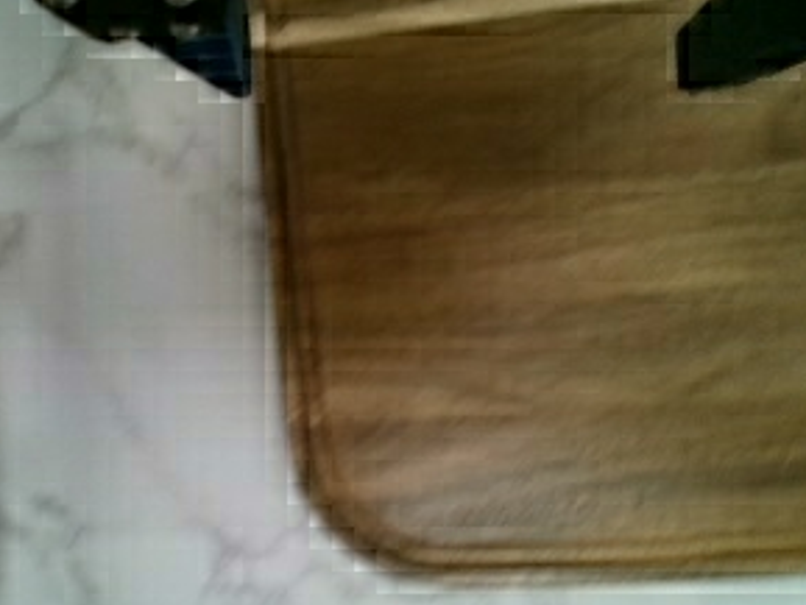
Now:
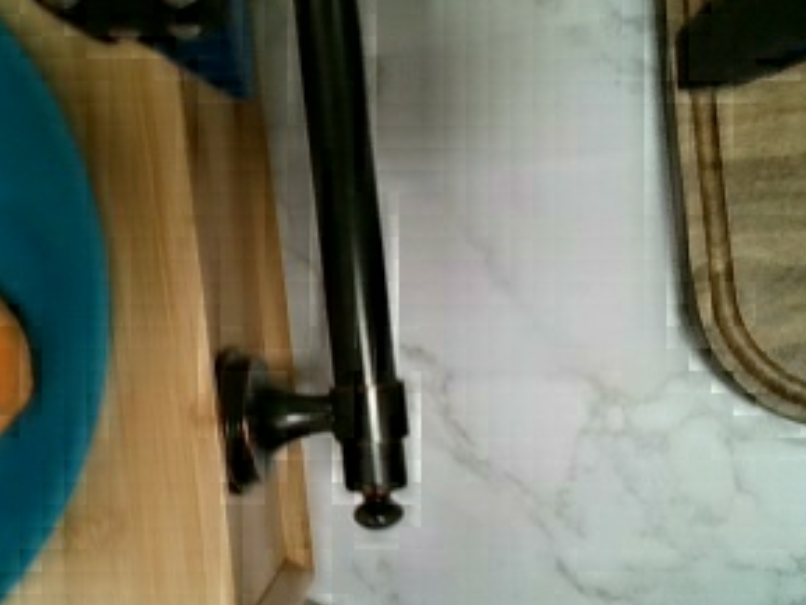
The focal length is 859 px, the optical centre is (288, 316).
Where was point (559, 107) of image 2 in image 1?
[186, 267]
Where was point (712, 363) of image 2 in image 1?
[323, 518]
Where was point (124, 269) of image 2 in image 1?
out of view
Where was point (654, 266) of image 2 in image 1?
[270, 420]
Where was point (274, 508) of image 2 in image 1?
out of view
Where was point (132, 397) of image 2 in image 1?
out of view
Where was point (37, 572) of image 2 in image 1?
out of view
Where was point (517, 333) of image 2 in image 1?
[145, 486]
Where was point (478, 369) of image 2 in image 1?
[107, 523]
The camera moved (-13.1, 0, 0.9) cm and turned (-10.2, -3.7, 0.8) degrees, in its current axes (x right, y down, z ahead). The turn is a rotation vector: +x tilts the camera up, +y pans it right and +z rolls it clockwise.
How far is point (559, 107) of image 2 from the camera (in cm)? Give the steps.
Same point in image 1: (186, 267)
Lens distortion: small
Without the rotation = (186, 267) rotated by (10.2, 3.7, -0.8) degrees = (238, 112)
Parallax in x = 238 - 559 = -321 px
Pixels from centre = 238 - 288 = -50 px
Depth = (focal length * move right - pixels from centre * move ahead) / parallax = (859 * (-13.1) - (-50) * 0.9) / (-321) = (-11252.9 - (-45)) / (-321) = -11207.9 / (-321) = 34.9 cm
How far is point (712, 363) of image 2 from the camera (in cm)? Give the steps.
Same point in image 1: (323, 518)
Lens distortion: small
Without the rotation = (323, 518) rotated by (10.2, 3.7, -0.8) degrees = (379, 361)
Parallax in x = 379 - 712 = -333 px
Pixels from centre = 379 - 288 = 91 px
Depth = (focal length * move right - pixels from centre * move ahead) / parallax = (859 * (-13.1) - 91 * 0.9) / (-333) = (-11252.9 - 81.9) / (-333) = -11334.8 / (-333) = 34.0 cm
